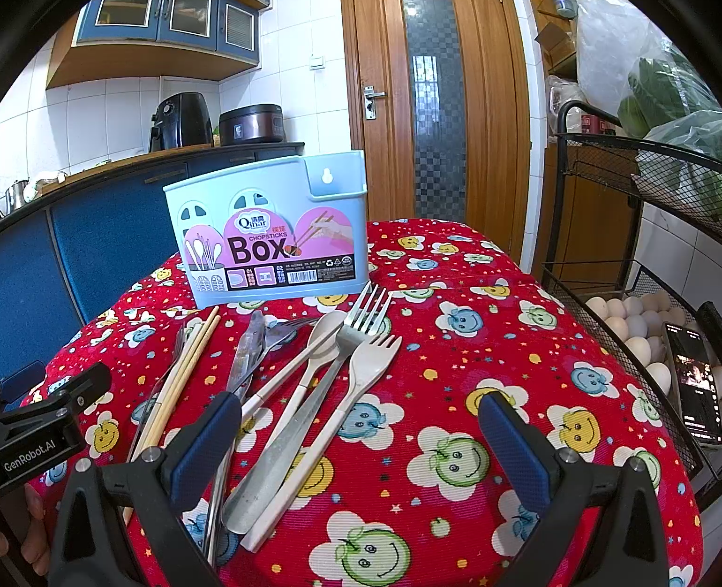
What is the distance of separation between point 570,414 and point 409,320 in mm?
135

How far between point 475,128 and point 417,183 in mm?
403

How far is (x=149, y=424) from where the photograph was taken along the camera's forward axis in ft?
0.423

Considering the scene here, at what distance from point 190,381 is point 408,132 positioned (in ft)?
4.491

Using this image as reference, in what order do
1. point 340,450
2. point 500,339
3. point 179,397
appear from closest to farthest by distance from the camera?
point 340,450 → point 179,397 → point 500,339

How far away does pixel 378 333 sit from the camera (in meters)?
0.212

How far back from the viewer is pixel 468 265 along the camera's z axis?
1.091ft

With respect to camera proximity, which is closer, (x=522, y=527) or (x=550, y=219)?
(x=522, y=527)

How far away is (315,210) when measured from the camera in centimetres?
22.9

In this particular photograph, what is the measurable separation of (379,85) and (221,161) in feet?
2.708

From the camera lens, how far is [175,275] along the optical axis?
39.3 cm

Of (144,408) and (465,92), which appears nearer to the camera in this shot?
(144,408)

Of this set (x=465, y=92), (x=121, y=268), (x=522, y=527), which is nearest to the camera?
(x=522, y=527)

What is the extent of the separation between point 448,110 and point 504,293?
1.250 metres

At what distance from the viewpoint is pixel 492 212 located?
1.266m

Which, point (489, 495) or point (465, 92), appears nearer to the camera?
point (489, 495)

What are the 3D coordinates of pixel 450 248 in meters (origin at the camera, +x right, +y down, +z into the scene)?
(0.124, -0.063, 0.384)

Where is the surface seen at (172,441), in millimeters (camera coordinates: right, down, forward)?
(-57, 44, 65)

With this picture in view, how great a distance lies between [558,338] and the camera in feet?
0.584

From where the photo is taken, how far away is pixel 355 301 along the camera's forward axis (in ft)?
0.802

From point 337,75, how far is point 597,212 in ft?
4.177

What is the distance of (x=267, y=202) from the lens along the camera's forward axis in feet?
0.725

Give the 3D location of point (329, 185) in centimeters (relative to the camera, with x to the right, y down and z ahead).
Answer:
(-3.1, -10.9, 27.3)
